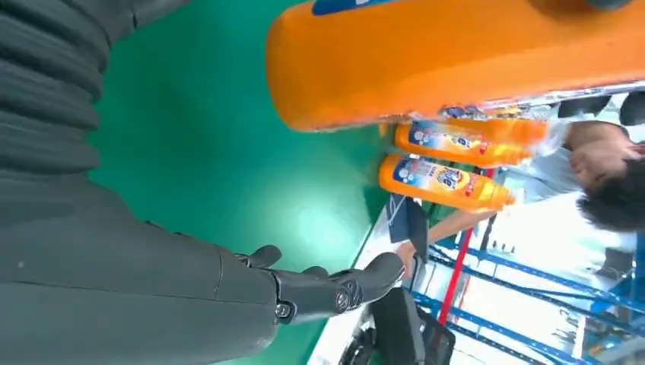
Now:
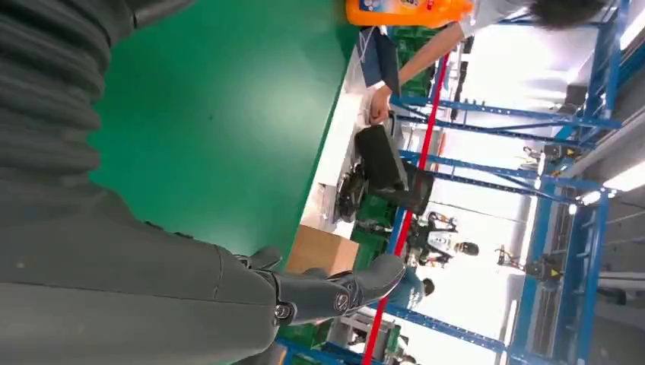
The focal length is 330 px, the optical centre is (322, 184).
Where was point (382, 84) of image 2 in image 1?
[408, 241]
